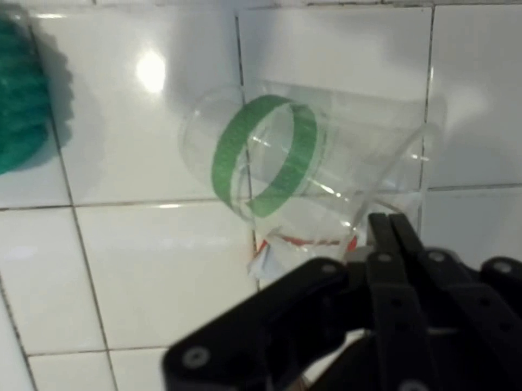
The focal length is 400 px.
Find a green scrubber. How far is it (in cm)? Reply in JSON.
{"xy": [8, 94], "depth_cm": 19.3}
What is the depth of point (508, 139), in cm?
25.6
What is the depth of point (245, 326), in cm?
9.5
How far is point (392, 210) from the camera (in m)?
0.265
